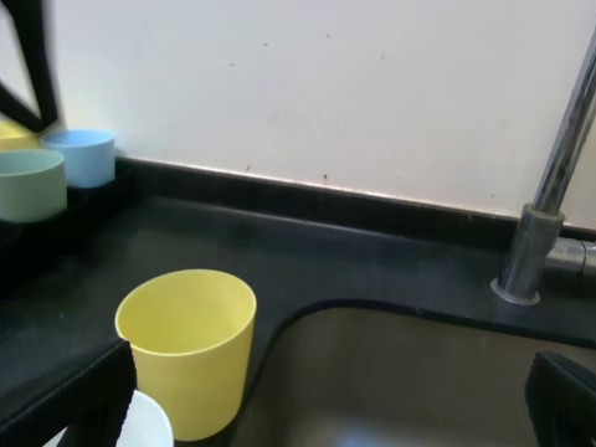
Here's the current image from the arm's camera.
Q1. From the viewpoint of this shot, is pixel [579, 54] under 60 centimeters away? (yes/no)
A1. Yes

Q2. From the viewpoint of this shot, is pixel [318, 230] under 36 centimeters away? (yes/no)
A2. No

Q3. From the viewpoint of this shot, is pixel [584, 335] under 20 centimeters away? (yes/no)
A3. No

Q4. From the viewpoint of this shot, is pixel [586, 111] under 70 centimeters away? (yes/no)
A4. Yes

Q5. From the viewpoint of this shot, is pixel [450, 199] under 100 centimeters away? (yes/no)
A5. Yes

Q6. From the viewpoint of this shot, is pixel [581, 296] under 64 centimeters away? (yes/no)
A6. Yes

